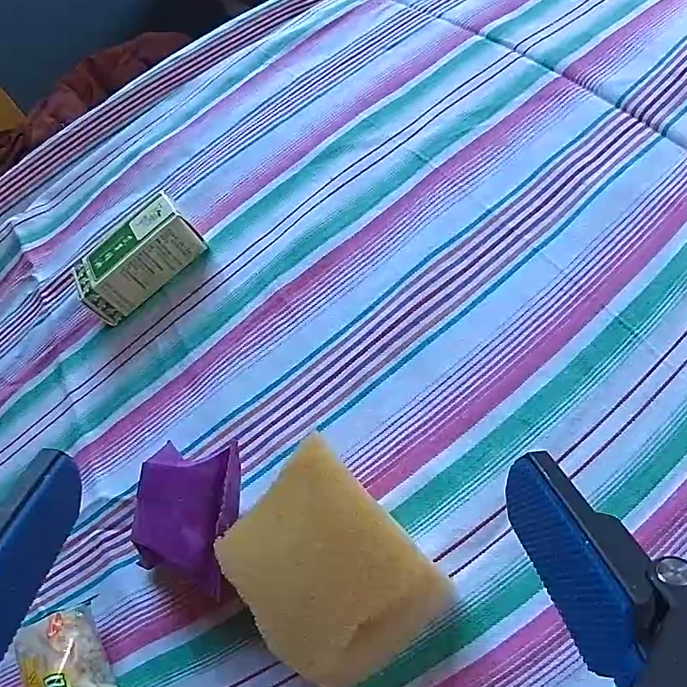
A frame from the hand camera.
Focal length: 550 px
<question>If a robot sorting these two by position mixed up its rule and ordered them left-to-right instead of right-to-left, which comes first, the yellow sponge or the purple wrapper?</question>
<answer>the purple wrapper</answer>
<question>Camera's view: is leftward or rightward the way to push the purple wrapper so it ends up touching the yellow sponge?</question>
<answer>rightward</answer>
<question>Should the camera swing left or right to bring the small green box at pixel (140, 258) toward the centre of the view?</question>
<answer>left</answer>
